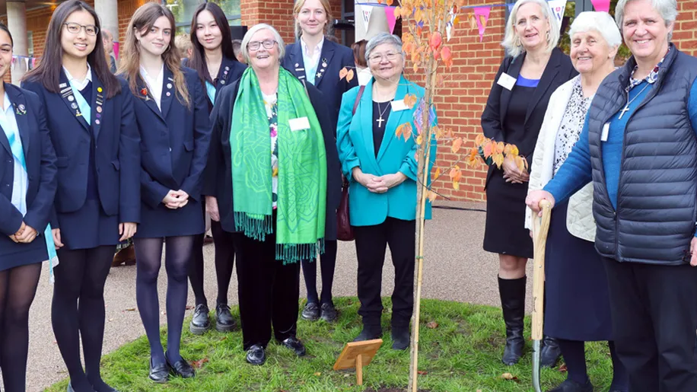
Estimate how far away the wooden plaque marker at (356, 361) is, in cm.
345.3
